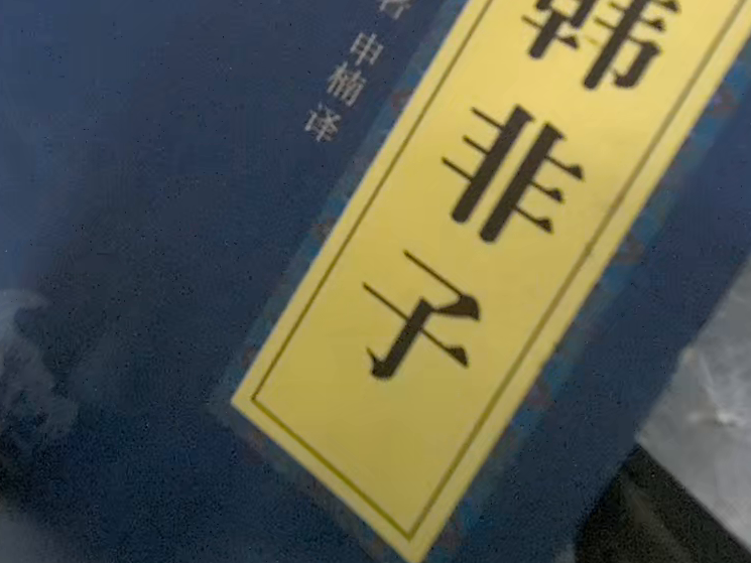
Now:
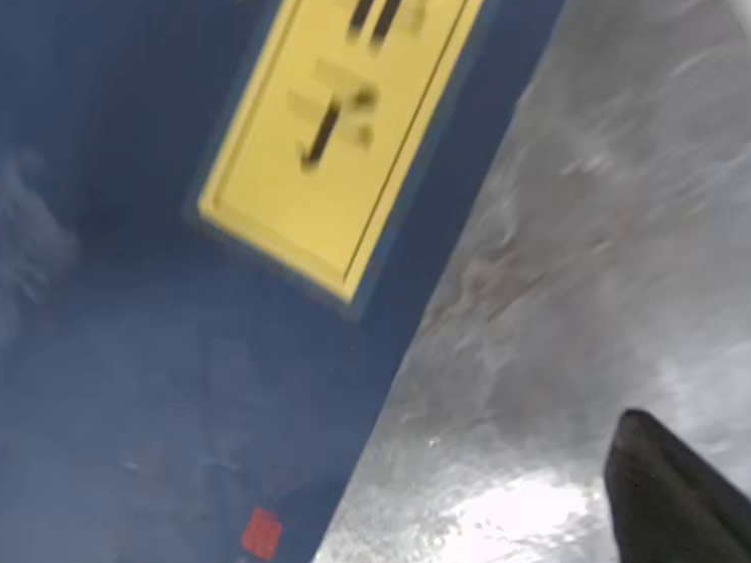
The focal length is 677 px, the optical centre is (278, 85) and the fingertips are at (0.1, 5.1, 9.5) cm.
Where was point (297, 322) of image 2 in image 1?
out of view
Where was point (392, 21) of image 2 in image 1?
[512, 215]
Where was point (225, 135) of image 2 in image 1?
[277, 316]
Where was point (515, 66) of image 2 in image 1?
[681, 301]
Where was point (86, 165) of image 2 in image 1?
[98, 320]
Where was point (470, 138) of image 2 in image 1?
[609, 385]
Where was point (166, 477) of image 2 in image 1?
out of view
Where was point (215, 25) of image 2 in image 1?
[284, 174]
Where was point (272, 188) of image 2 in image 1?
[328, 398]
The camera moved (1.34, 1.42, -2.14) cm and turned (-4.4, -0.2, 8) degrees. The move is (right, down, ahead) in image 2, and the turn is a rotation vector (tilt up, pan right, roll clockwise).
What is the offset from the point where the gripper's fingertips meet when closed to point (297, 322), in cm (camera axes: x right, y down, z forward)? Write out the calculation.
Match in image 1: out of view, so can't triangulate
Depth by eye ≈ 11.3 cm
Right of the camera ≈ 0.3 cm
Down from the camera ≈ 3.7 cm
Offset = (right, down, depth) - fingertips = (0.3, 3.7, 11.3) - (0.1, 5.1, 9.5) = (0.2, -1.4, 1.8) cm
Between the fingers? no
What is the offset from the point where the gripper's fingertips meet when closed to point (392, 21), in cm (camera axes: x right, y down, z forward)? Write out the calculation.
Match in image 1: (512, 215)
Lens distortion: small
Corrected for the turn = (512, 215) rotated by (4.4, 0.2, -8) degrees = (524, 129)
Disparity in x = 524 - 392 = 132 px
Pixels from centre = 524 - 278 = 246 px
Depth = (focal length × move right - pixels from centre × move ahead) / disparity = (677 × 1.34 - 246 × (-2.14)) / 132 = (907.18 - (-526.44)) / 132 = 1433.62 / 132 = 10.9 cm
Right of the camera = (x - centre x) × depth / focal length = (392 - 278) × 10.9 / 677 = 1.8 cm
Down from the camera = (y - centre y) × depth / focal length = (21 - 85) × 10.9 / 677 = -1.0 cm
Offset = (right, down, depth) - fingertips = (1.8, -1.0, 10.9) - (0.1, 5.1, 9.5) = (1.7, -6.1, 1.4) cm
Between the fingers? no
